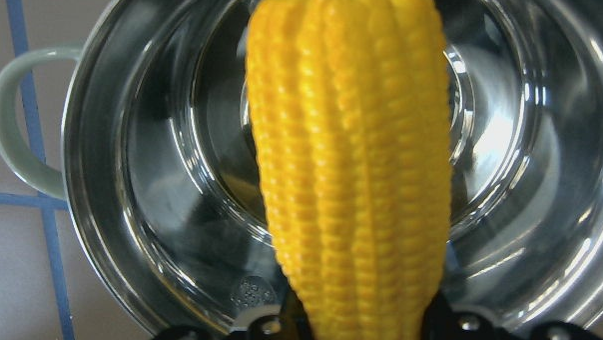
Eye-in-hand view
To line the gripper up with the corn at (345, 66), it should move 0.6 centimetres left and 7.5 centimetres up.
